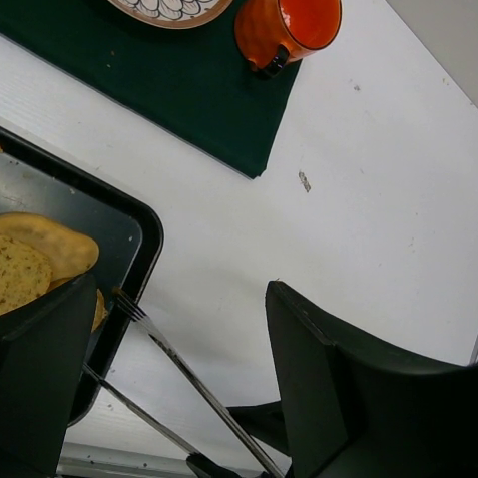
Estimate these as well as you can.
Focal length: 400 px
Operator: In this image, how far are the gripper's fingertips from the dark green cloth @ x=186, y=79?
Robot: Estimated at 0.335 metres.
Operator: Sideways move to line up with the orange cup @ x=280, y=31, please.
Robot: It comes to 0.089 metres to the right.
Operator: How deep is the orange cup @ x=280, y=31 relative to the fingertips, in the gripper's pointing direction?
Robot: The orange cup @ x=280, y=31 is 0.329 metres ahead.
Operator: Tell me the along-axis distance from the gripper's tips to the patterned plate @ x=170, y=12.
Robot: The patterned plate @ x=170, y=12: 0.348 metres.
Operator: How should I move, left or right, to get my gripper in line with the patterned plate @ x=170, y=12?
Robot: Left.
